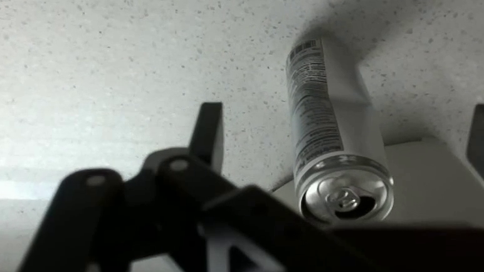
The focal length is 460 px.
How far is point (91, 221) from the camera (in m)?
0.09
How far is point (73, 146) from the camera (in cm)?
44.1
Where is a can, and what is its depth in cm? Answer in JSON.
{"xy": [343, 179], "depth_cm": 25.9}
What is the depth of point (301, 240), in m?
0.08
